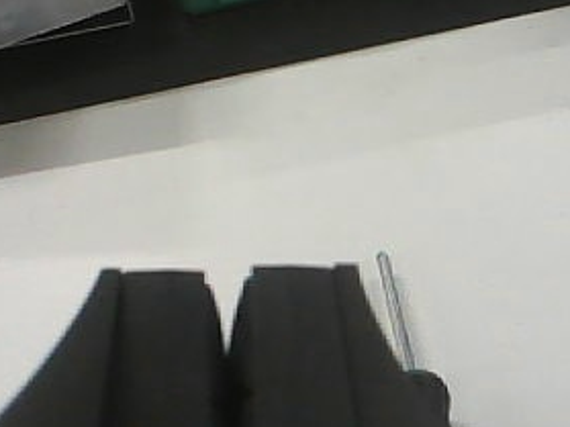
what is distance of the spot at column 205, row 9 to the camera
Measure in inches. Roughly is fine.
Approx. 30 inches
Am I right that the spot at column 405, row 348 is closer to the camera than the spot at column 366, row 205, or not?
Yes
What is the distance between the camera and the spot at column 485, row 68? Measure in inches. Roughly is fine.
Approx. 27 inches
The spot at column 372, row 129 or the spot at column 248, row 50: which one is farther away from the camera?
The spot at column 248, row 50
